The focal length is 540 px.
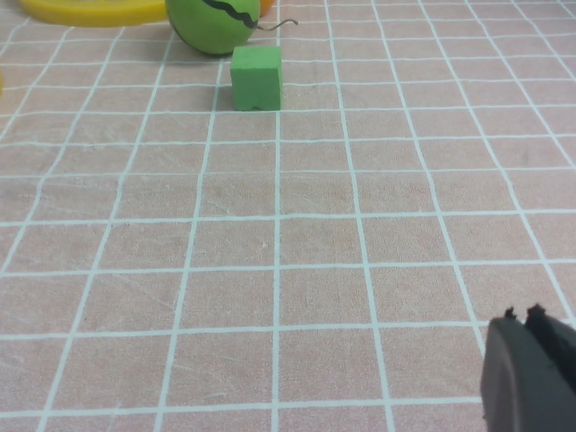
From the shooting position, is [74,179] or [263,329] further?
[74,179]

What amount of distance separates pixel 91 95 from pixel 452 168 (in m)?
0.28

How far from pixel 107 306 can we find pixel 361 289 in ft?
0.42

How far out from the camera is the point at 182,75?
44.9cm

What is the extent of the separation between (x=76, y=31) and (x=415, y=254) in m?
0.39

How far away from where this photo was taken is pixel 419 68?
1.477 ft

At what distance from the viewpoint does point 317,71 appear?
1.473 feet

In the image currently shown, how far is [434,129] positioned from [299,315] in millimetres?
189

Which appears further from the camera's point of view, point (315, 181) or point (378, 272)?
point (315, 181)

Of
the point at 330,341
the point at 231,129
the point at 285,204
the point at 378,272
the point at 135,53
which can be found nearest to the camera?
the point at 330,341

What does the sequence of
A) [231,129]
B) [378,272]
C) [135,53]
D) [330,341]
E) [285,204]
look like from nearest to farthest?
[330,341] < [378,272] < [285,204] < [231,129] < [135,53]

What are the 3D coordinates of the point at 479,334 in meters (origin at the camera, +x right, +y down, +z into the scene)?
(0.091, 0.057, 0.257)

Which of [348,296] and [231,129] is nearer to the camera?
[348,296]

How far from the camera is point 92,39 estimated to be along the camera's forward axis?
0.50 metres

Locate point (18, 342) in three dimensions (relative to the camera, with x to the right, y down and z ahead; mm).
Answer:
(-127, 60, 261)

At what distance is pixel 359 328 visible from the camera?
26.1 cm

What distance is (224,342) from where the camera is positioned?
0.26 m

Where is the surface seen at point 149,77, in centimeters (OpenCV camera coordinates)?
(-11.1, -11.2, 44.6)

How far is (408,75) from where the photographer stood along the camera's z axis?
443mm

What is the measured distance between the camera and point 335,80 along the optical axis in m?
0.44

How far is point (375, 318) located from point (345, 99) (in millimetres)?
206

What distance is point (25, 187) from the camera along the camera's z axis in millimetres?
346

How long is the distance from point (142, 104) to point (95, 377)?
232 mm
